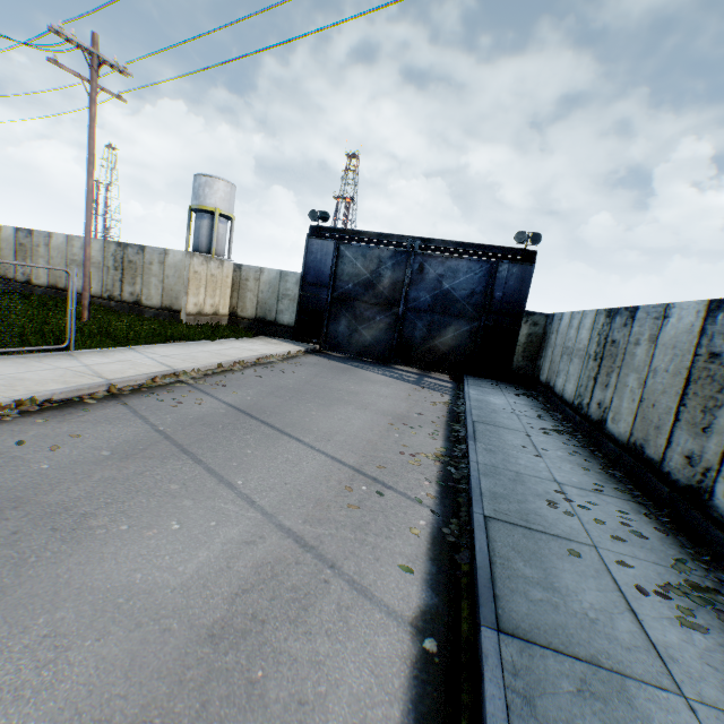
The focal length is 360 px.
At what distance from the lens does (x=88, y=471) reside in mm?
4715

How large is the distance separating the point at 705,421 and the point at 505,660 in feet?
15.8

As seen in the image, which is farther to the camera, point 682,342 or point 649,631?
point 682,342

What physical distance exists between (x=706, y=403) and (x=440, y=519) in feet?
14.0

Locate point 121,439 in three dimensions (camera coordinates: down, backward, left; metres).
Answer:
(1.22, -5.72, 3.80)

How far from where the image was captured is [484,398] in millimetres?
12484

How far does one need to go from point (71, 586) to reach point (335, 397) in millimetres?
7469

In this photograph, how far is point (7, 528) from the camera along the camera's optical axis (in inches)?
139

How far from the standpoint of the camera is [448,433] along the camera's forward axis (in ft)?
28.4

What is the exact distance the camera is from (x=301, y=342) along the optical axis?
19.5 meters

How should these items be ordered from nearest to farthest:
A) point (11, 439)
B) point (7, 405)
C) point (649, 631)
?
point (649, 631) → point (11, 439) → point (7, 405)

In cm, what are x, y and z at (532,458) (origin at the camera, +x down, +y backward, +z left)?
(195, -731, -344)

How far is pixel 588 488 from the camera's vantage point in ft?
20.7

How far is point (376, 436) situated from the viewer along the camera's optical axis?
772 centimetres

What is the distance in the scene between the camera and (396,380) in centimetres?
1420

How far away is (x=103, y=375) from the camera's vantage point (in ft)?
26.9

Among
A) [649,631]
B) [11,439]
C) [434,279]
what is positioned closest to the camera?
[649,631]

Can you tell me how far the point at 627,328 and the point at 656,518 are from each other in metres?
4.49

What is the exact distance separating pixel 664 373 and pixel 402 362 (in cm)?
1233

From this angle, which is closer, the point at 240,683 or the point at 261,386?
the point at 240,683

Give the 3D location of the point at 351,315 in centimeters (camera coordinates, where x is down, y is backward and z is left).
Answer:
(-242, -1869, 55)

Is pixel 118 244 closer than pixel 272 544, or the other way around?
pixel 272 544

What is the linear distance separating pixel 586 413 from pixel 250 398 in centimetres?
873
